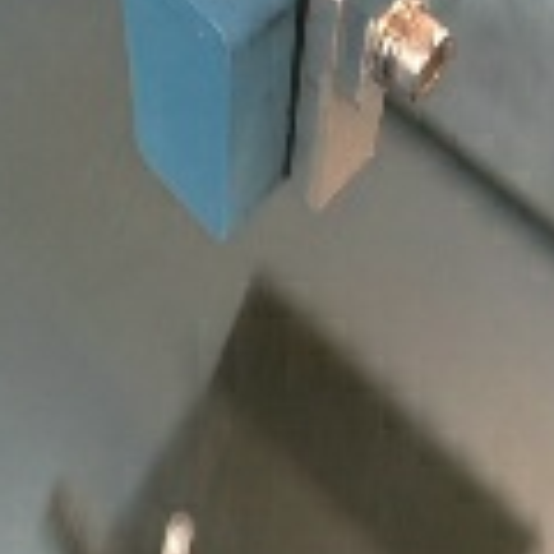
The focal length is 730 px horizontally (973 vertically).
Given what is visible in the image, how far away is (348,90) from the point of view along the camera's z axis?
0.125 m

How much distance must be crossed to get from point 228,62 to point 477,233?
251 mm

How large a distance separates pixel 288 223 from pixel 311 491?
9.7cm

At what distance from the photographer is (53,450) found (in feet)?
0.894

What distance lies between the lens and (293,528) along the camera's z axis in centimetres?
26.7

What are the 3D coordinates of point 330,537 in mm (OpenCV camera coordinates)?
(19, 71, 268)

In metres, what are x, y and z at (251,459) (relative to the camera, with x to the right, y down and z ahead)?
(-0.010, 0.052, 0.275)

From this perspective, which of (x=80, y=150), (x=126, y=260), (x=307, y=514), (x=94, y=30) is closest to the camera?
(x=307, y=514)

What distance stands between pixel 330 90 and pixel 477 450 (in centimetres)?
20.1

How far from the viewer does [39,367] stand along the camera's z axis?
285 mm

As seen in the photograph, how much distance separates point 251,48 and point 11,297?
0.700 feet

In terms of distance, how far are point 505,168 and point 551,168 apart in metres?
0.020

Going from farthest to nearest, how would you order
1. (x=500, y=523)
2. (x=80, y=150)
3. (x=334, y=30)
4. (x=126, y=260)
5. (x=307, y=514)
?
1. (x=80, y=150)
2. (x=126, y=260)
3. (x=307, y=514)
4. (x=500, y=523)
5. (x=334, y=30)

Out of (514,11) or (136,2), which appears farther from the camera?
(514,11)

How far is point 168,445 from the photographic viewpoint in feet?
0.911

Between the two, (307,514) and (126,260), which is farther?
(126,260)

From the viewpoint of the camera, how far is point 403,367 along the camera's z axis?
30.8 cm

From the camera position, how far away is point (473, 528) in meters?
0.253

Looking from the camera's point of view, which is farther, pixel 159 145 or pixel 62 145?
pixel 62 145

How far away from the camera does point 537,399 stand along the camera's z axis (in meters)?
0.311

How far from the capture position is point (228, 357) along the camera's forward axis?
0.280m

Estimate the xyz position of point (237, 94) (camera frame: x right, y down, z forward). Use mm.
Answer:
(-6, -22, 117)

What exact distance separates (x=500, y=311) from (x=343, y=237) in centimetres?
7.3
